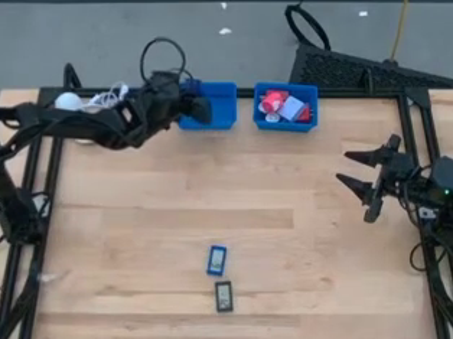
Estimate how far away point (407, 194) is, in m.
0.878
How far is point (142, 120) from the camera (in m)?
0.880
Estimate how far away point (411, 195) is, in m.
0.877
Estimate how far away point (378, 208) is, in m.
0.854
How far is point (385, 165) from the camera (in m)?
0.905
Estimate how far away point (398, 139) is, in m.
0.917
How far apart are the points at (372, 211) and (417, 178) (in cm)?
11.7
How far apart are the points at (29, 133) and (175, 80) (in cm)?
32.8
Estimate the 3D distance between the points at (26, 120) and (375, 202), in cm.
62.5
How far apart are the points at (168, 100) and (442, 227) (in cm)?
59.8
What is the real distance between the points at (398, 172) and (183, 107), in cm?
45.5
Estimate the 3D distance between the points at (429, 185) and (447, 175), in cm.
4.4
